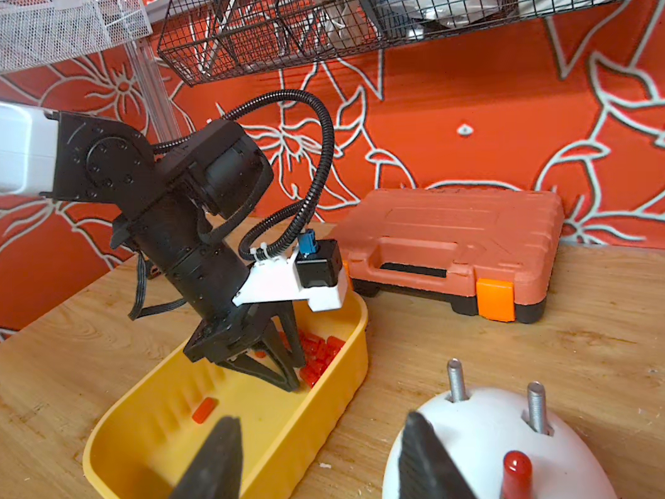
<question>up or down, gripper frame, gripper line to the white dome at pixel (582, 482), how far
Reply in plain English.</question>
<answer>104mm down in the wrist view.</answer>
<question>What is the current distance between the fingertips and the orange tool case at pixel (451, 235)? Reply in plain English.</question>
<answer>Something like 429mm.</answer>
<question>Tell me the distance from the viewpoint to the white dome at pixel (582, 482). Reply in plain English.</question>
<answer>Roughly 190mm.</answer>
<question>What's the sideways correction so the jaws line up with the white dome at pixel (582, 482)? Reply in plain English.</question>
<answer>For the white dome at pixel (582, 482): 116mm to the right.</answer>
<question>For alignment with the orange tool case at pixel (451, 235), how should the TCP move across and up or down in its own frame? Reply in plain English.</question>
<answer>In the gripper's frame, pointing the fingers straight at the orange tool case at pixel (451, 235) calls for a shift of 148mm to the right and 171mm down.</answer>
